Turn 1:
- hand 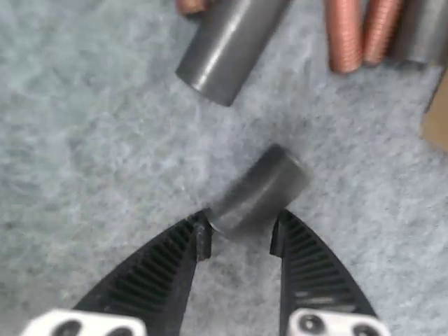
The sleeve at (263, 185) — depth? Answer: From the lens, the sleeve at (263, 185) is about 103 mm away.
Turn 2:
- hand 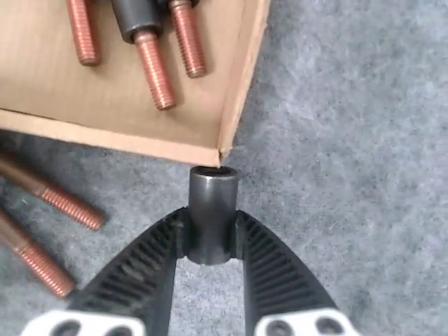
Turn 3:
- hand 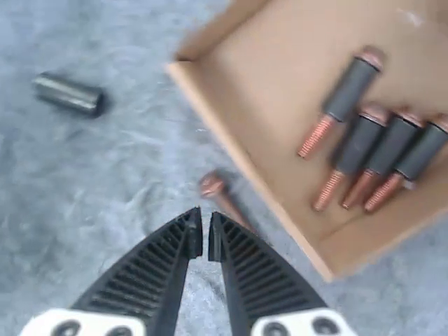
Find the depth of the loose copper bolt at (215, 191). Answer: In this image, the depth of the loose copper bolt at (215, 191) is roughly 213 mm.
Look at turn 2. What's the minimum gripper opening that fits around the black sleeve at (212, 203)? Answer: The black sleeve at (212, 203) is approximately 17 mm in width.
